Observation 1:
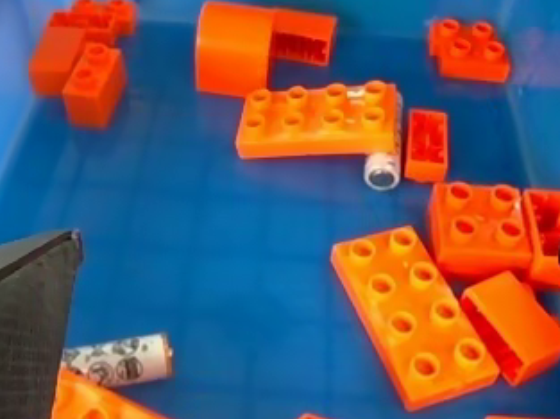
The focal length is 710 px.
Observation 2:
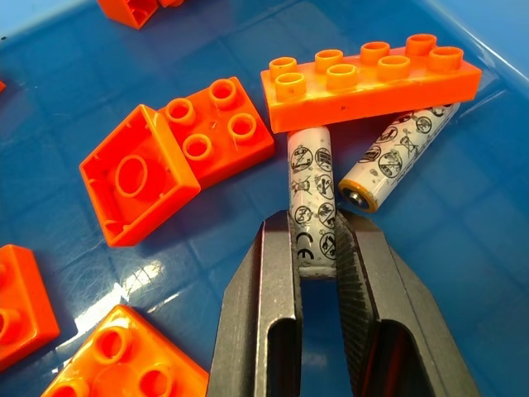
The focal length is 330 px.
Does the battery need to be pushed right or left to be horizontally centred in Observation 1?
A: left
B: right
B

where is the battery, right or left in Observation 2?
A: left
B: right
B

